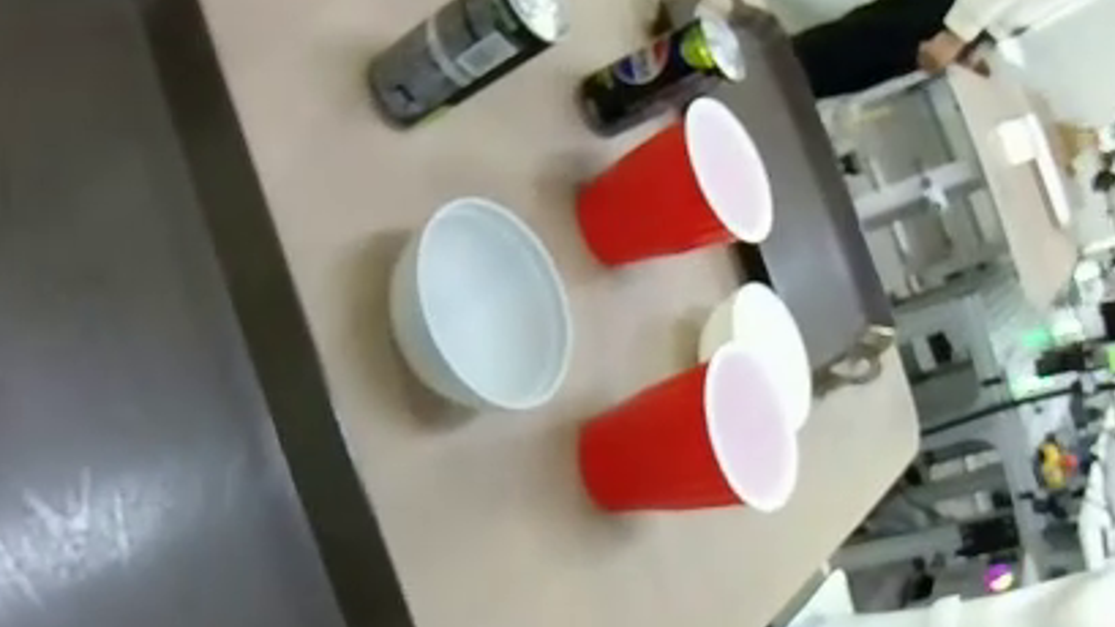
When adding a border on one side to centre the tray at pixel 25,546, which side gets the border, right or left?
left
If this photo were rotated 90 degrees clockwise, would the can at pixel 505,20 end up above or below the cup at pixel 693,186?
above
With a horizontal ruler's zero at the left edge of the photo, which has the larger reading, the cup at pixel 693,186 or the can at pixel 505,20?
the cup
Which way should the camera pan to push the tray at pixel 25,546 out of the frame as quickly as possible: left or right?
right
